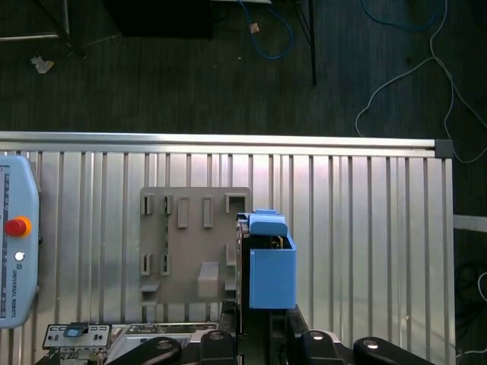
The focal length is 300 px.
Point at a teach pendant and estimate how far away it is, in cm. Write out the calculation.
Location: (16, 242)
Edges: (19, 156), (19, 325)
Span in the image = 325 - 156 = 169 px
Real span ≈ 29.0 cm
Depth = focal length * real span / span in the image = 300 * 29.0 / 169 = 51.5 cm
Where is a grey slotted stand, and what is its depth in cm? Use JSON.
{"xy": [191, 242], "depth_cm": 56.4}
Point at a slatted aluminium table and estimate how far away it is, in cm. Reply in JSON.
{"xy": [364, 227], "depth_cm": 59.7}
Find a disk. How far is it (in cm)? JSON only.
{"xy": [272, 270], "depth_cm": 12.2}
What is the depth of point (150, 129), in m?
1.375
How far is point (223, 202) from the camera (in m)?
0.570
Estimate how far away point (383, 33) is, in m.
1.491
